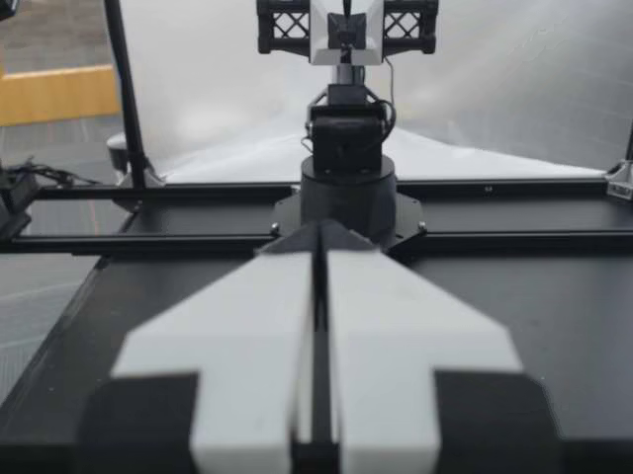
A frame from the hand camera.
Input: Could you check if the spot at pixel (411, 118) is closer to the camera than 2 m? True or false?
Output: True.
Input: Compute the norm of the vector from the spot at pixel (66, 222) to the spot at pixel (514, 50). Measure in m. Digits only.
Output: 0.780
Input: What's the camera depth reading for the spot at pixel (166, 105), in m? Digits only.
Output: 1.075
Input: How far is the spot at pixel (519, 320) from the spot at pixel (171, 303), in m? Digits only.
Output: 0.381
Input: The spot at pixel (171, 303) is it farther from camera than the spot at pixel (223, 151)? True or false?
Output: False.
Input: Say whether the spot at pixel (519, 320) sits closer to the lens than the spot at pixel (514, 50) does. True or false?
Output: True.
Input: Is the spot at pixel (66, 222) out past 0.7 m from the camera? True or false?
Output: True.
